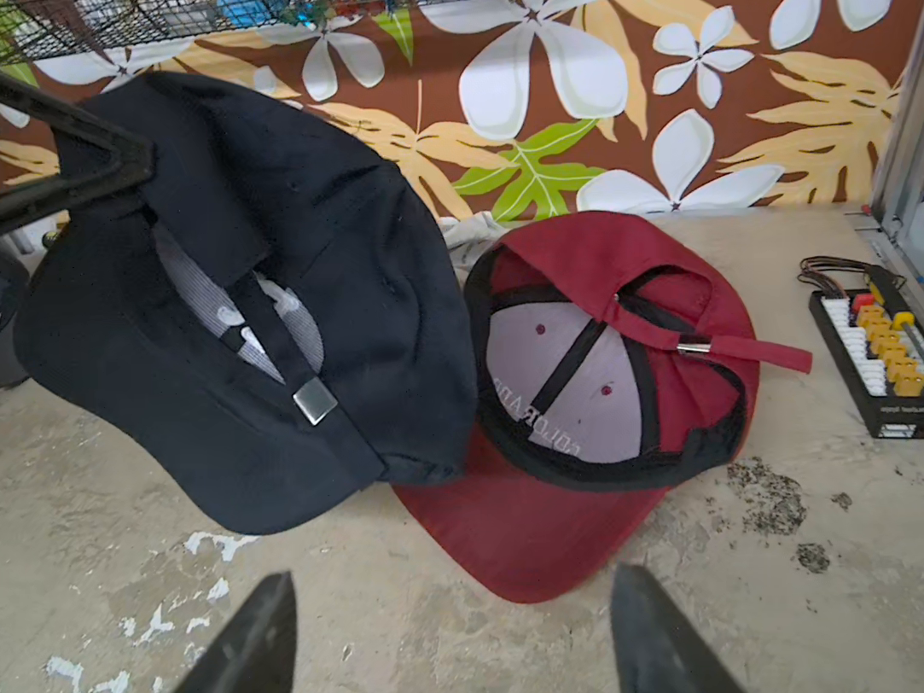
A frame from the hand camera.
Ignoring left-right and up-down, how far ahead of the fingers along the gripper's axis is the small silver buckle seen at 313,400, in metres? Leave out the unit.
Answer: 0.165
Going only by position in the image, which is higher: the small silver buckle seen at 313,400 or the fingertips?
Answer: the small silver buckle seen at 313,400
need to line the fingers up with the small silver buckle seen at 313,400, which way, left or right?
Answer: left
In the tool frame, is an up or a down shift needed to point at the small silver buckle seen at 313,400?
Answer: down
